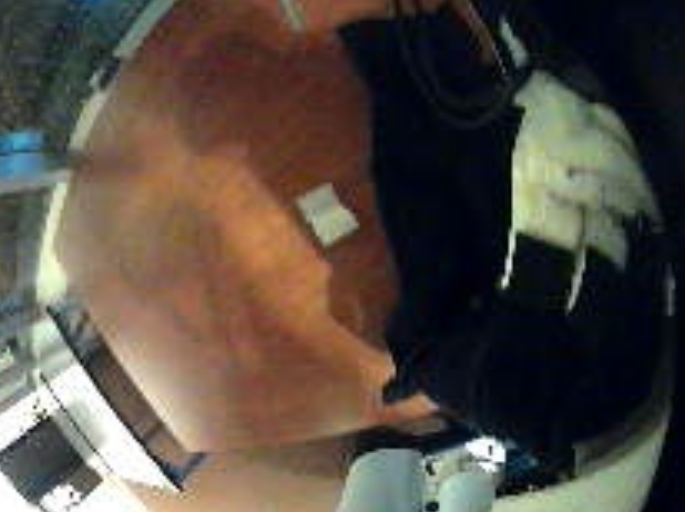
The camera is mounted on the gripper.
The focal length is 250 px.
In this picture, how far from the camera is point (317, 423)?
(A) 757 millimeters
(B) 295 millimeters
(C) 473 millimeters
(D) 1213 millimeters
(B)
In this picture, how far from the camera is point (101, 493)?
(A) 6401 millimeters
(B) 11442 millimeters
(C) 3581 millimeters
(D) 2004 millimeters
(D)
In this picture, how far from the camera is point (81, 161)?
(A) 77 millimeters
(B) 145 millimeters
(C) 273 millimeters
(C)
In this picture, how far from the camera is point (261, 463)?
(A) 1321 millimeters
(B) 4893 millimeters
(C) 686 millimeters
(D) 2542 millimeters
(A)
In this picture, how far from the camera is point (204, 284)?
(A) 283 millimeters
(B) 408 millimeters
(A)
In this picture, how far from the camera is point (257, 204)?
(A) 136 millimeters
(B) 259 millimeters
(B)
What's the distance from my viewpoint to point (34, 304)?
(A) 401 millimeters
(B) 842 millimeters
(B)
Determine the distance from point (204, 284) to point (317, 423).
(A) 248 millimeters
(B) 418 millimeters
(A)
